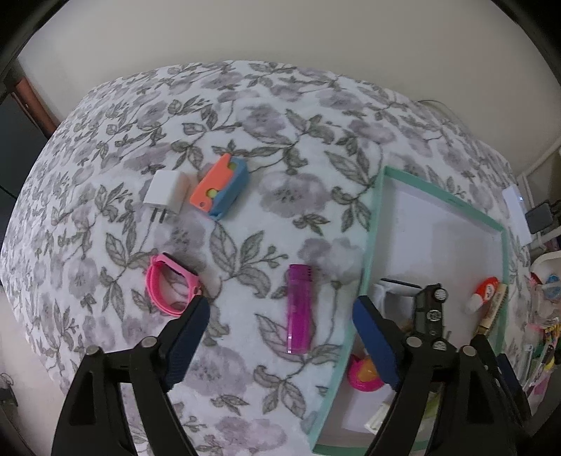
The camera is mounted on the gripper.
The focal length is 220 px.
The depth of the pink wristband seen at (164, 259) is 18.7 centimetres.
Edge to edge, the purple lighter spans 2.1 centimetres.
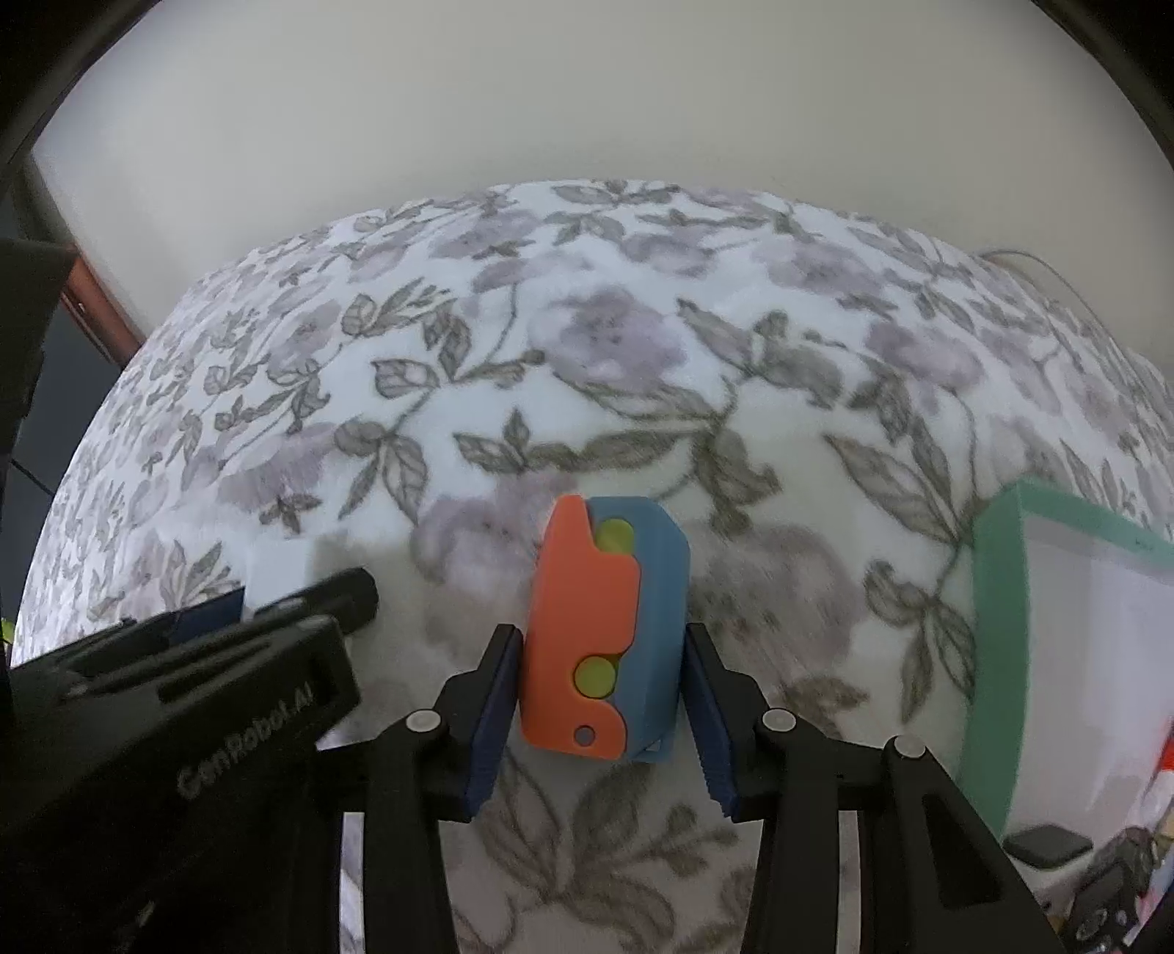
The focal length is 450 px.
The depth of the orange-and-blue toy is 10.5 centimetres.
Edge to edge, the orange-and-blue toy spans 3.8 centimetres.
